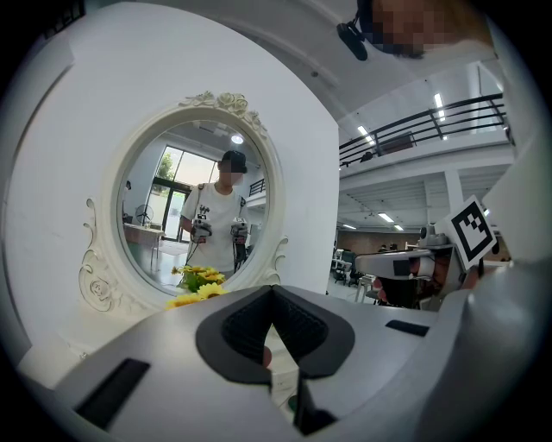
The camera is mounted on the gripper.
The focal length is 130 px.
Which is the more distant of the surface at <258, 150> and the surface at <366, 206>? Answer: Looks like the surface at <366, 206>.
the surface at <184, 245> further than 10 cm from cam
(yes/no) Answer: yes
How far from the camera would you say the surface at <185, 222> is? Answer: That's 32 cm.
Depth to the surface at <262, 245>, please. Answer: Estimated at 42 cm.
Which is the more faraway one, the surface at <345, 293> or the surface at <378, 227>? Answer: The more distant is the surface at <378, 227>.
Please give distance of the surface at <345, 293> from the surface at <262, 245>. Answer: Roughly 403 cm in a straight line.
